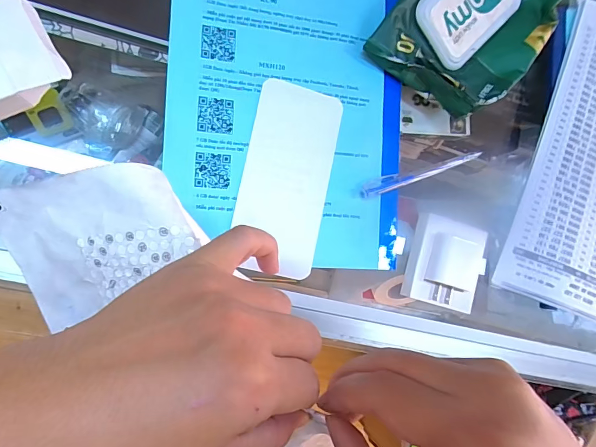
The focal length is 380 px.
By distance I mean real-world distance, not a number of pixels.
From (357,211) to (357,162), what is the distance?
44 mm

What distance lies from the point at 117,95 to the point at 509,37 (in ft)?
1.584

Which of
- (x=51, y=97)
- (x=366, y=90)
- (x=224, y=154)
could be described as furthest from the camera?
(x=51, y=97)

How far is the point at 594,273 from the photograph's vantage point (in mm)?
390

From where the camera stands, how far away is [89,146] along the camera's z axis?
0.540 metres

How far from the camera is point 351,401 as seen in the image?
0.196 meters

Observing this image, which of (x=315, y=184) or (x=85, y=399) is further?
(x=315, y=184)

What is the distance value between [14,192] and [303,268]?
21.1 cm

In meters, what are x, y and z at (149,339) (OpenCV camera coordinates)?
(-0.063, 0.049, 0.157)

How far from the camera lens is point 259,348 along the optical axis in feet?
0.522

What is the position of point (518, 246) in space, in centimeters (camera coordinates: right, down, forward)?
(20.3, 2.1, 37.6)

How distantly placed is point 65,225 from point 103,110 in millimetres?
383

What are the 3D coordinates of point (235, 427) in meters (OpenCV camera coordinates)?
(-0.025, 0.080, 0.149)

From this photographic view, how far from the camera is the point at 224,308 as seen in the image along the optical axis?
16.3 centimetres

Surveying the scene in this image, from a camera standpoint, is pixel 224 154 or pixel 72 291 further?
pixel 224 154

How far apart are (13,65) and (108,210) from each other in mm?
128

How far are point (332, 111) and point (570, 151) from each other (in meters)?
0.238

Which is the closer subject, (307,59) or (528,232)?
(307,59)

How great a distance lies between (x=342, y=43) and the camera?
34.5 cm

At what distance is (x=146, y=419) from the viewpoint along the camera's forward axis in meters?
0.142

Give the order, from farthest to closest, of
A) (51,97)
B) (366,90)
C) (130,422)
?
(51,97) > (366,90) > (130,422)

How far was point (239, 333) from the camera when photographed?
0.157 m

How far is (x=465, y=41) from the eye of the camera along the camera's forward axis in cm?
37.1
